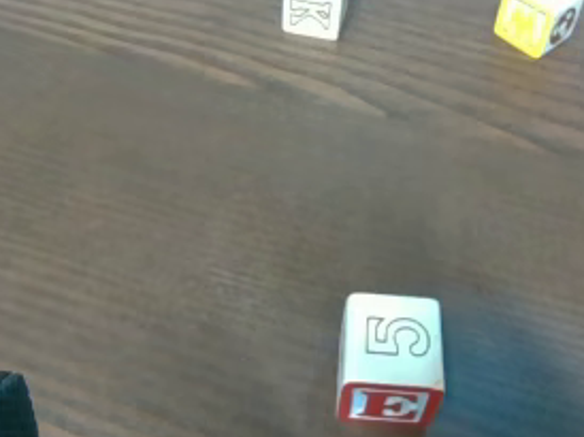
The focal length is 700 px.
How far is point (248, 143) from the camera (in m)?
0.298
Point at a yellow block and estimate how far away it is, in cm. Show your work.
Position in the image: (523, 26)
Opposite edges: (499, 8), (548, 39)
Apparent size = sqrt((548 - 499)^2 + (39 - 8)^2) = 58 px
True size ≈ 2.9 cm
Distance = focal length * true size / apparent size = 700 * 2.9 / 58 = 35.0 cm
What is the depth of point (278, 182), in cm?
28.5
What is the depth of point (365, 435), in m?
0.219
